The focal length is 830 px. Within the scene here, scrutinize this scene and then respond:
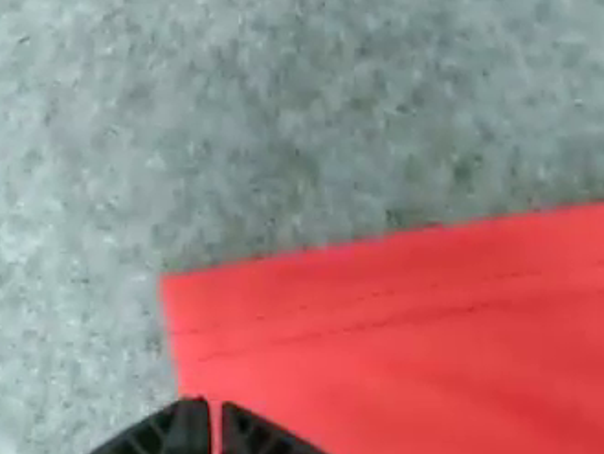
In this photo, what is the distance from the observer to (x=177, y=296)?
0.17m

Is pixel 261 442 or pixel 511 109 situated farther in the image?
pixel 511 109

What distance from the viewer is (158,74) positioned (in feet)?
0.55

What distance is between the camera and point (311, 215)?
0.16m

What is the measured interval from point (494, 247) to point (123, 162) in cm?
7.5

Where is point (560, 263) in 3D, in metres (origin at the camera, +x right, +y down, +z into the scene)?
(0.047, 0.007, 0.154)

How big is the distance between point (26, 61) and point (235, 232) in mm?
56

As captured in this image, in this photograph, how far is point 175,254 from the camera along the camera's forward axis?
16.7 cm

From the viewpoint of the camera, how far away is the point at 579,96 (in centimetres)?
15.8

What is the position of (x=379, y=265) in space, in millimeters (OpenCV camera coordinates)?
(15, 7, 159)

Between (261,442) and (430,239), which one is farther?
(430,239)

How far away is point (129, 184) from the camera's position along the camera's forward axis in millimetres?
169

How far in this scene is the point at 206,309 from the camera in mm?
164

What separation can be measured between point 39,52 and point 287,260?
0.07 m

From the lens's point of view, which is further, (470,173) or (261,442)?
(470,173)

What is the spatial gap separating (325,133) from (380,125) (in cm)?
1.1

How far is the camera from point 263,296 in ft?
0.53

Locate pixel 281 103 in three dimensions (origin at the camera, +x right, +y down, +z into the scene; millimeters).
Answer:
(-4, -24, 165)

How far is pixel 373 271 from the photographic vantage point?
15.9 cm

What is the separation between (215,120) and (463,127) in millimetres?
48

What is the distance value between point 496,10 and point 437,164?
30 mm
